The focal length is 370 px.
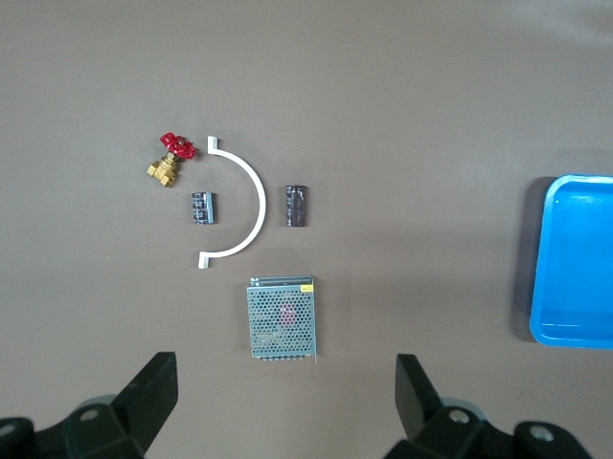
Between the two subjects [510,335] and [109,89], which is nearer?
[109,89]

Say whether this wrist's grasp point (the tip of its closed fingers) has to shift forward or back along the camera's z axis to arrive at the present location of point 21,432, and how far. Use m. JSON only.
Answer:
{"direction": "back", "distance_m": 0.068}

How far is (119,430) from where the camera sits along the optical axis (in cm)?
9.6

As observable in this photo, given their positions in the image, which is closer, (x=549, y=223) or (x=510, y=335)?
(x=549, y=223)

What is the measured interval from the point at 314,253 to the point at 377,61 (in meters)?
0.305

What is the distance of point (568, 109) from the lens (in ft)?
1.841

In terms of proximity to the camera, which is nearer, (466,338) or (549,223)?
(549,223)

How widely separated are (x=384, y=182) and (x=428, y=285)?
0.178 m

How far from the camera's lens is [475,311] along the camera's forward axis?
1.946 feet

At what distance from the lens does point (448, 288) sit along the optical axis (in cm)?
58.9

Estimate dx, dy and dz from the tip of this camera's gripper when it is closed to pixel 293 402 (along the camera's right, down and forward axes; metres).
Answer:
(-0.016, 0.215, 0.443)

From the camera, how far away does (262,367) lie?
600mm

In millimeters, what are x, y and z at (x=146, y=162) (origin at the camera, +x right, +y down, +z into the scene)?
(-250, -110, 565)

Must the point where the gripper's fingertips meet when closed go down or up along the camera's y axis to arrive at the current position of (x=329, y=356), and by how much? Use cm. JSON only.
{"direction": "down", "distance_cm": 13.6}

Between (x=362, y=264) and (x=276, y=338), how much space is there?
175 millimetres

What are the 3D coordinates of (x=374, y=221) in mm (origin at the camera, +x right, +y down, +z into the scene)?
(100, -19, 577)

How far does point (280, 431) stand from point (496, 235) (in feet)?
1.556

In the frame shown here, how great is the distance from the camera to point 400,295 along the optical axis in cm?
58.9

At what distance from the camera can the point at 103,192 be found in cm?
57.0

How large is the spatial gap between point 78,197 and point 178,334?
0.265 m

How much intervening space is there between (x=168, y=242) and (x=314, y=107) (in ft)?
1.007

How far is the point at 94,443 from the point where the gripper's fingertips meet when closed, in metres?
0.086

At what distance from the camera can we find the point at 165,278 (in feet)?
1.917

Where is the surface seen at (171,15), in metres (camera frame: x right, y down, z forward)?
(-0.203, -0.322, 0.543)

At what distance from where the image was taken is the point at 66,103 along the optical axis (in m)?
0.555
